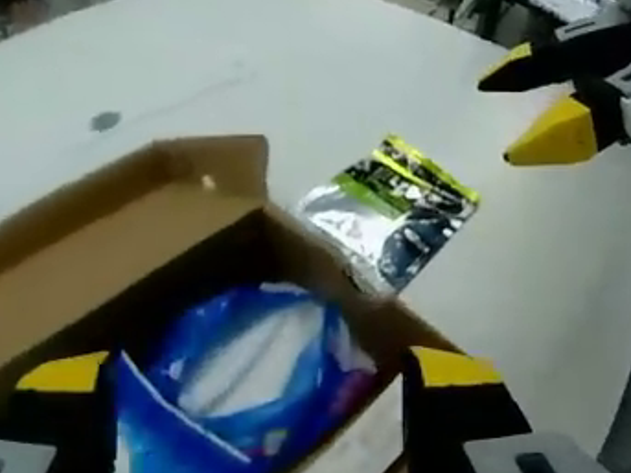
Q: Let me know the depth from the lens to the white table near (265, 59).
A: 52.6 centimeters
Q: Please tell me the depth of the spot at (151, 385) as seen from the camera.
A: 18.0 centimeters
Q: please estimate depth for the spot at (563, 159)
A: 16.1 centimeters
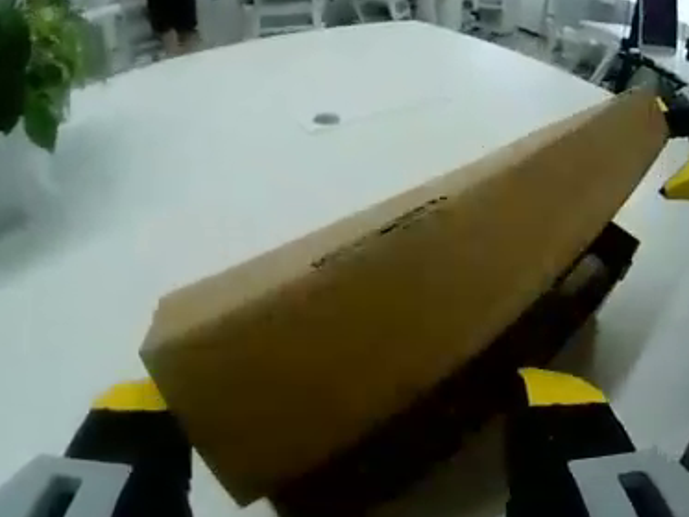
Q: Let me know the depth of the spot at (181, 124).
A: 56.1 centimeters
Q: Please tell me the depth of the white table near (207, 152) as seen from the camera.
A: 49.6 centimeters
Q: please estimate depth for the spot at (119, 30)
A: 225.5 centimeters
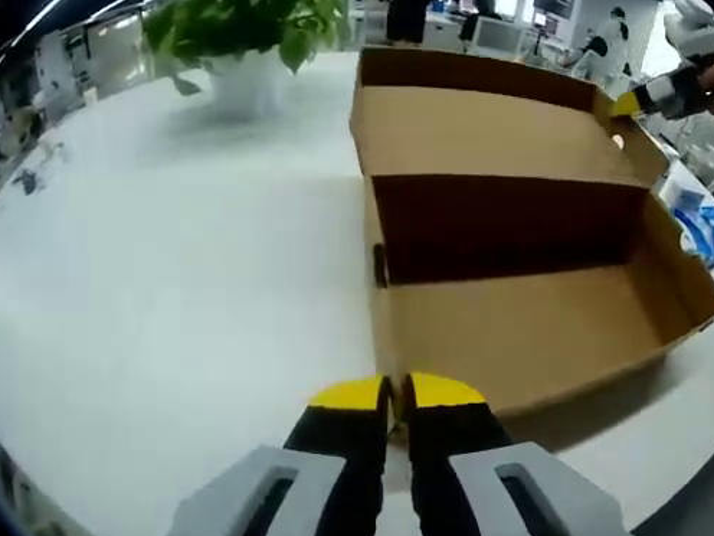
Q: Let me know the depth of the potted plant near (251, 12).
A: 28.8 centimeters
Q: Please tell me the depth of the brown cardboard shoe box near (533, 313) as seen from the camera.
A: 20.4 centimeters
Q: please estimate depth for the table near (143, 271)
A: 25.8 centimeters
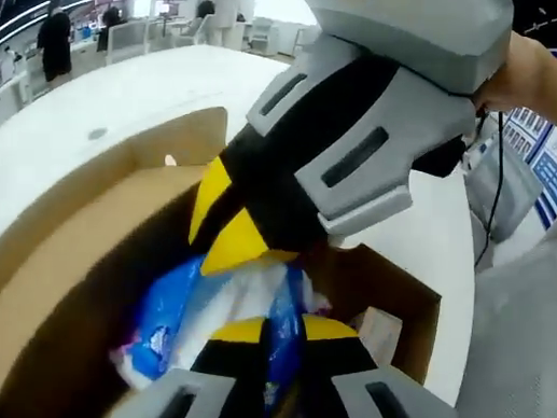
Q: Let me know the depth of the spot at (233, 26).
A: 258.1 centimeters
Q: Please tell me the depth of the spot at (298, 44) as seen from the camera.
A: 377.0 centimeters
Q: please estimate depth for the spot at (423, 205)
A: 30.5 centimeters
